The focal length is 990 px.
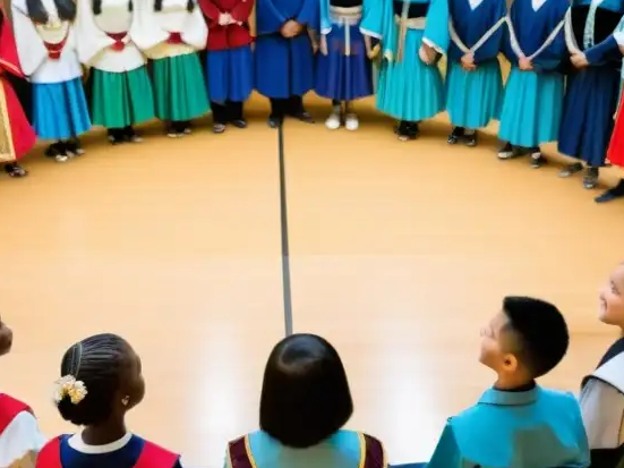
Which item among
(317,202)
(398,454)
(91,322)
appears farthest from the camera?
(317,202)

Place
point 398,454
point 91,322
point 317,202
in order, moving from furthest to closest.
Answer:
point 317,202 > point 91,322 > point 398,454

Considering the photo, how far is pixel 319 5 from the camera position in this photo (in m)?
5.43

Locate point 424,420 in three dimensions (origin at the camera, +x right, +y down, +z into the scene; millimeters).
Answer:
(358, 596, 3182)

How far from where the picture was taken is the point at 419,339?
3621mm

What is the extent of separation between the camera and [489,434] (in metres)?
2.20

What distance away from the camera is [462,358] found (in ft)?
11.5

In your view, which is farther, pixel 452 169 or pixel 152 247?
pixel 452 169

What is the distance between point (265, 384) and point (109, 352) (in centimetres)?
33

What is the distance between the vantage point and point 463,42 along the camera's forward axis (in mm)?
5148

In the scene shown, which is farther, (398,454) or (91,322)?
(91,322)

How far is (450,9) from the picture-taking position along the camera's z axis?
16.9 feet

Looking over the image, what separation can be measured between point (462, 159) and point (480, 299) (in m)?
1.55

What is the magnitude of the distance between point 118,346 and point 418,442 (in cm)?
130

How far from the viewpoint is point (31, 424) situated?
2390 millimetres

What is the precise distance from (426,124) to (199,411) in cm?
305

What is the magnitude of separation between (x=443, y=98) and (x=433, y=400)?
8.32 feet

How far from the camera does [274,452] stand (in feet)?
6.91

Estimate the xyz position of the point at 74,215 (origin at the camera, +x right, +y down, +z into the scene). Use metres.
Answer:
(-1.11, -0.09, 4.62)

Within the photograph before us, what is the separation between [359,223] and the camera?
4.51 metres

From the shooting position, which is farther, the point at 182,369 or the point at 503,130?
the point at 503,130

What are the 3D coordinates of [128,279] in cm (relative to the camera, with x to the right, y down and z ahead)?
(-75, 18, 405)

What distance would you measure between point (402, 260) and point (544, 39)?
1.46m
